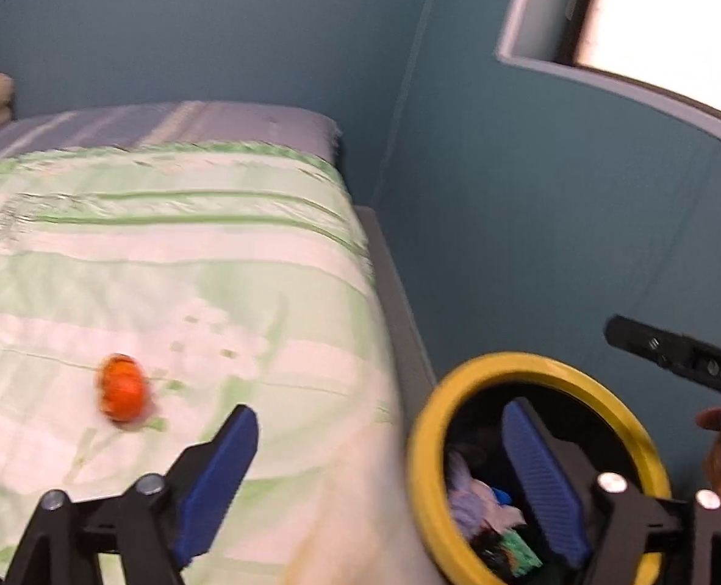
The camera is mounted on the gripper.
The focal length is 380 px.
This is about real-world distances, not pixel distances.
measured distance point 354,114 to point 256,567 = 1743mm
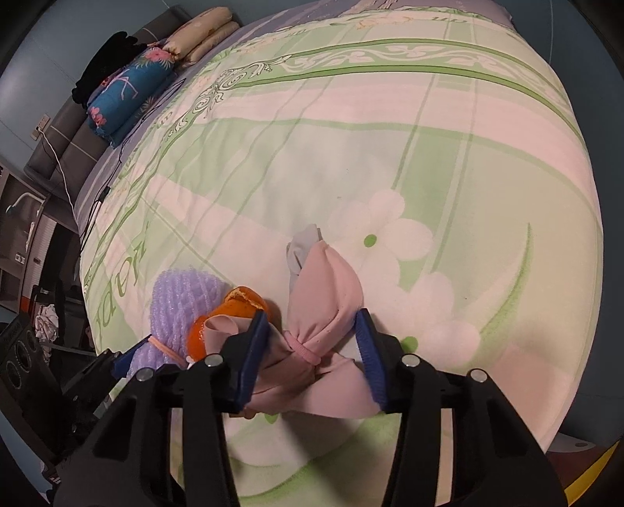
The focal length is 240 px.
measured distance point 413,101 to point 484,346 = 195mm
